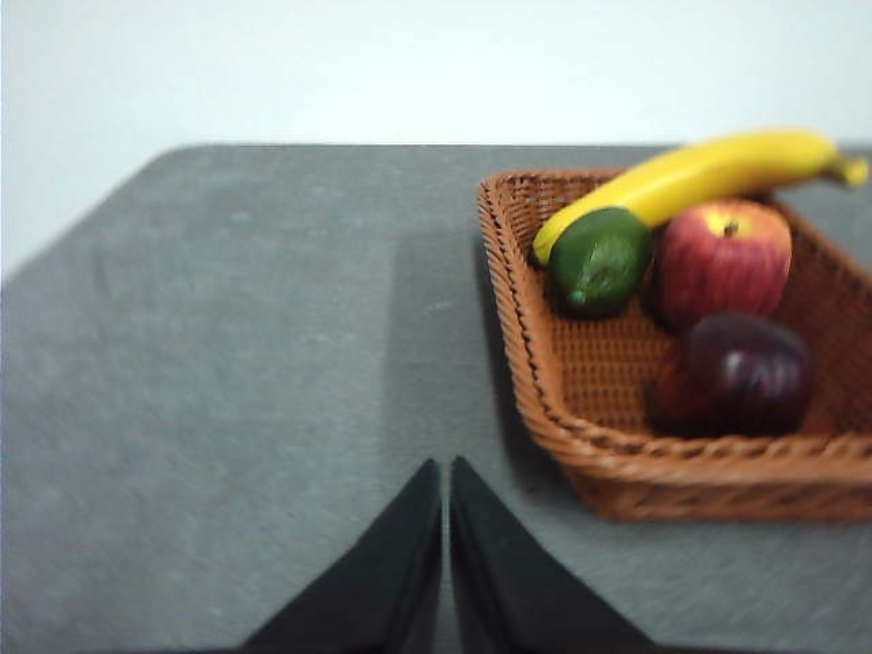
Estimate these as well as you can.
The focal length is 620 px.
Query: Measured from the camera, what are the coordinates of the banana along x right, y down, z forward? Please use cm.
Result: (18.7, -10.3, 38.7)
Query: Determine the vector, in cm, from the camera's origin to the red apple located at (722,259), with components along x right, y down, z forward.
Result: (14.1, -3.5, 31.6)
